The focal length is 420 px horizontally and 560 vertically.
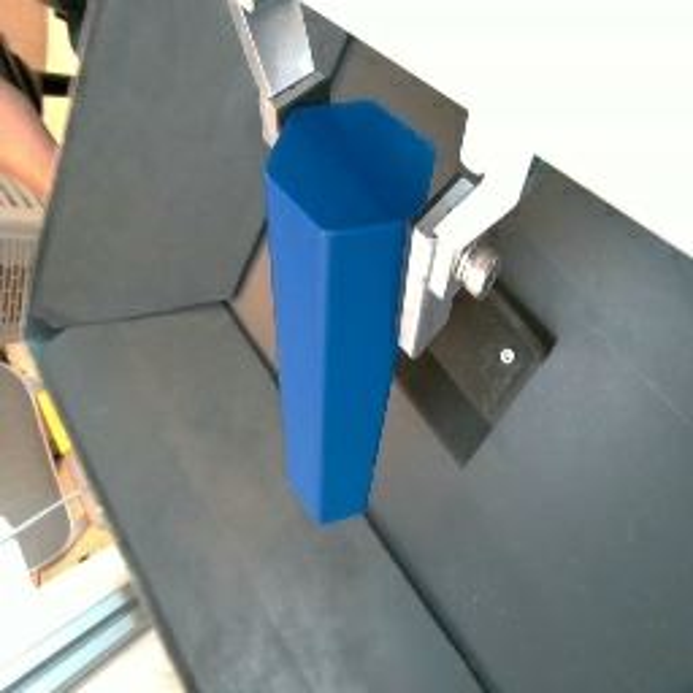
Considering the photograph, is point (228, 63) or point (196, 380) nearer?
point (228, 63)

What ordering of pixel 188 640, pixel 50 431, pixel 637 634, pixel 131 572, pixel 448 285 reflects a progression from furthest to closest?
pixel 50 431 → pixel 131 572 → pixel 188 640 → pixel 637 634 → pixel 448 285

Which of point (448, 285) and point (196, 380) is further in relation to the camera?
point (196, 380)

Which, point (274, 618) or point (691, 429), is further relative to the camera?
point (274, 618)

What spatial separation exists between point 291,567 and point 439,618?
0.506 ft

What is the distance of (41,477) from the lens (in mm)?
1132

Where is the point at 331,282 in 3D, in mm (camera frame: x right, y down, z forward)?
(-2, -13, 117)

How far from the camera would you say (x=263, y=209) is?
474 millimetres

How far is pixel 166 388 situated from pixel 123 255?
125 millimetres

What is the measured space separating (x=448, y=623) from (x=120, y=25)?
53.3 centimetres

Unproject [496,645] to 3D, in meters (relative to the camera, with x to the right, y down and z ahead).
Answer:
(0.148, 0.211, 0.393)

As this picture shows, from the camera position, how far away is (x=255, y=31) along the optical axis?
4.81 inches

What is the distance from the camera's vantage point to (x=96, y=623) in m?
0.430

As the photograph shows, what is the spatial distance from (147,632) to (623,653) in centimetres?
46.7

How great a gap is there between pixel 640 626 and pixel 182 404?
459mm

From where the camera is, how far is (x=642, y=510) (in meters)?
0.324

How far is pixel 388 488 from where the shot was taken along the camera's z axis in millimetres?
438

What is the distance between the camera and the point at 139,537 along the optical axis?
1.422ft

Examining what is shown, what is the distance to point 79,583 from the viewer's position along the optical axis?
45.1 cm

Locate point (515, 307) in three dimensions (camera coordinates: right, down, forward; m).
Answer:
(0.142, -0.024, 0.339)

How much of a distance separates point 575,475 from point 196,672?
0.365 m

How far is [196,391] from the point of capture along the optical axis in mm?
489

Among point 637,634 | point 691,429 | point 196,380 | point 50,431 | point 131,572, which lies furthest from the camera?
point 50,431
